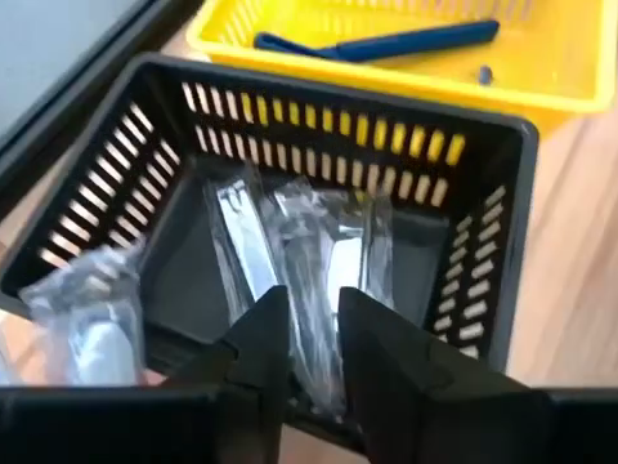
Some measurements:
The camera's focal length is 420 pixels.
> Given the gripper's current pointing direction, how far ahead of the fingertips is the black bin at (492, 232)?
about 2.7 centimetres
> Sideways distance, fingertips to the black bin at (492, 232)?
right by 5.7 centimetres
